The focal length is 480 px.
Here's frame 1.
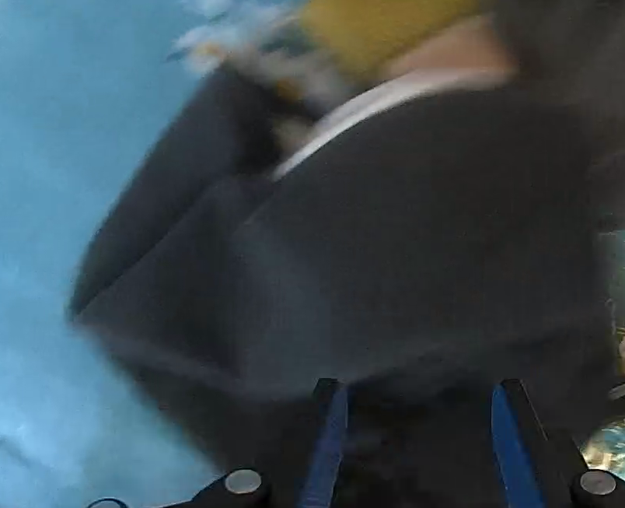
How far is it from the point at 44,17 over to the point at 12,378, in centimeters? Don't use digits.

Twenty-seven centimetres

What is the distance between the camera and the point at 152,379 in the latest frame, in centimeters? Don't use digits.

Thirty-two centimetres

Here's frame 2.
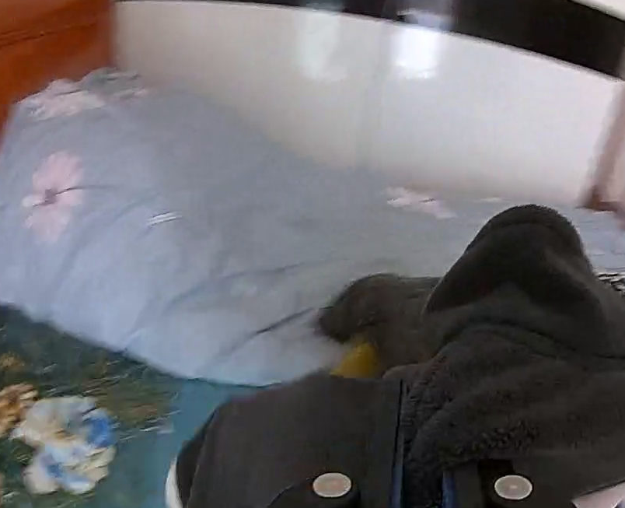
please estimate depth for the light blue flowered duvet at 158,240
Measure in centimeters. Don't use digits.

Eighty-eight centimetres

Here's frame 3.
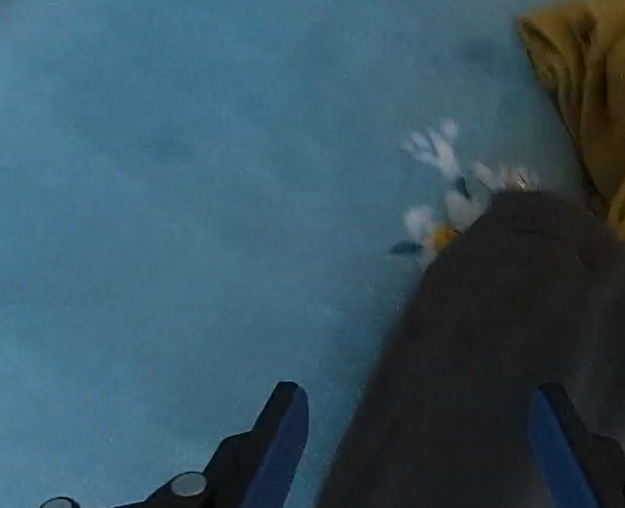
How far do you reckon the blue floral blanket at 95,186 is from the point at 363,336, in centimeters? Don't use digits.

Thirteen centimetres

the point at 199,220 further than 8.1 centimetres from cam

Yep

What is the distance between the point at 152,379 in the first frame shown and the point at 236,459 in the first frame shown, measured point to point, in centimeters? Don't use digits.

Eight centimetres

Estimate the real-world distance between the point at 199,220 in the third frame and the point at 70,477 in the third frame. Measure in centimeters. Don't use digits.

Twelve centimetres

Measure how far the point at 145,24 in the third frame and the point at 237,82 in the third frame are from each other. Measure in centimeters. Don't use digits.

Five centimetres

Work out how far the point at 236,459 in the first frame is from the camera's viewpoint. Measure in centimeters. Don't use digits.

Thirty-three centimetres

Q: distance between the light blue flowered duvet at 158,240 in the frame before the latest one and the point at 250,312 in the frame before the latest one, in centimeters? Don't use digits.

Twenty-two centimetres

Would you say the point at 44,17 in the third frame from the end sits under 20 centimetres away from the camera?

Nope

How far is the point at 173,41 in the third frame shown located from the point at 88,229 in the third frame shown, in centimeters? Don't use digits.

Eight centimetres

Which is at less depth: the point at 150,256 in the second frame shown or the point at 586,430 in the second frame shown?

The point at 586,430 in the second frame shown

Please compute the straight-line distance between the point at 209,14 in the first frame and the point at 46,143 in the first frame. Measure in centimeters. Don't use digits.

Sixteen centimetres

